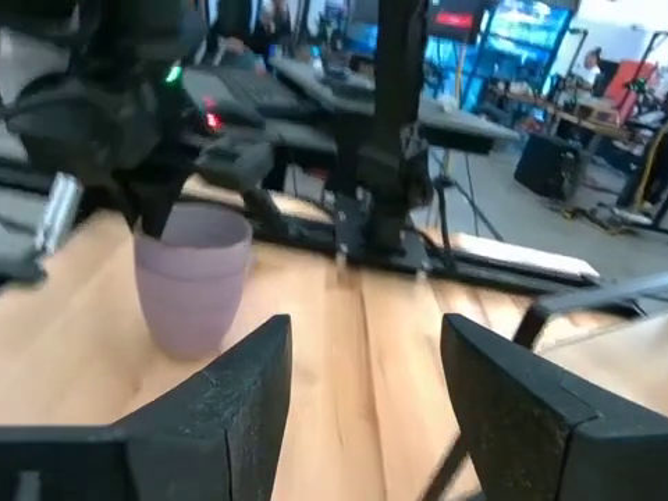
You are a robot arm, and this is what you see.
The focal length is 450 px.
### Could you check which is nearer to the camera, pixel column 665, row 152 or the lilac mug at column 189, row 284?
The lilac mug at column 189, row 284 is closer to the camera.

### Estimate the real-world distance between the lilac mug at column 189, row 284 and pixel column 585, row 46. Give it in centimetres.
My estimate is 534 cm.

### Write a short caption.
A robot arm grips a cup on a wooden table in a busy workshop.

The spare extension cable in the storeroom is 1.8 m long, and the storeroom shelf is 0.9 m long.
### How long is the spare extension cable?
The spare extension cable is 1.8 m long.

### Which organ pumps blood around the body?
The heart

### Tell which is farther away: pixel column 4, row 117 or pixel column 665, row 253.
Pixel column 665, row 253 is the farther one.

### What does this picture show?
A wrist camera's view past two black gripper fingers shows a wooden tabletop, a light purple cup held by another robot arm, and a cluttered room behind.

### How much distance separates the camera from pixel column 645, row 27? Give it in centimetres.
425 cm.

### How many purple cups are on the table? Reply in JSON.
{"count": 1}

